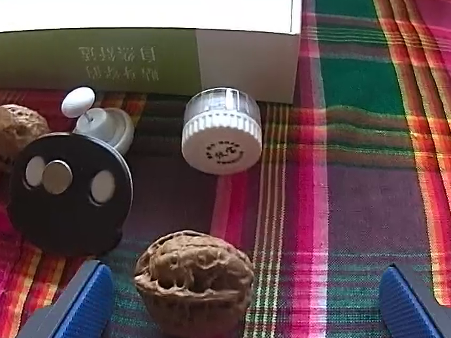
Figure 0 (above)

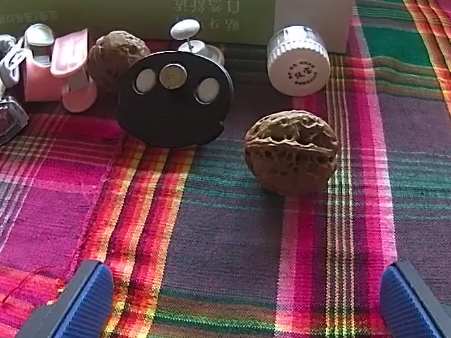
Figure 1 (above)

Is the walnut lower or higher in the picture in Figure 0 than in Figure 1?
lower

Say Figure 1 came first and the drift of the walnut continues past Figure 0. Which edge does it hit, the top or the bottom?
the bottom

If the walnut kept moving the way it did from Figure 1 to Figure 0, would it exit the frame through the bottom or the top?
the bottom

